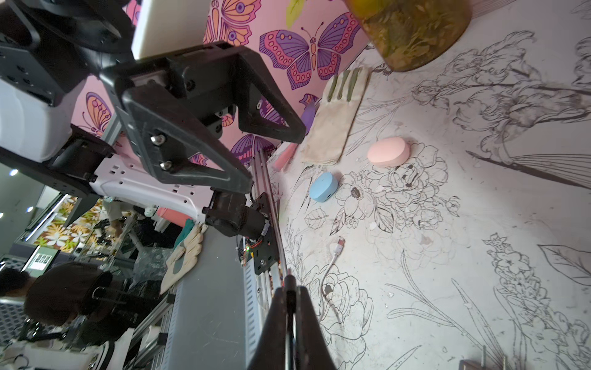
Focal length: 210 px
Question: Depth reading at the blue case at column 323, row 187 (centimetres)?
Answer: I'd estimate 39.2 cm.

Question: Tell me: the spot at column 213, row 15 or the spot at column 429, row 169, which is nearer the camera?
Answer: The spot at column 429, row 169 is in front.

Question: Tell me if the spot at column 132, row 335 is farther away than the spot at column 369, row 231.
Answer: Yes.

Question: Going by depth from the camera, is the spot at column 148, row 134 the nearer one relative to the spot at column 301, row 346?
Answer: No.

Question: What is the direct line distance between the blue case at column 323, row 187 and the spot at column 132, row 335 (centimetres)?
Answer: Best guess: 94.2 cm.

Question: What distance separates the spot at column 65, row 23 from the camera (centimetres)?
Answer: It's roughly 15.6 cm from the lens.

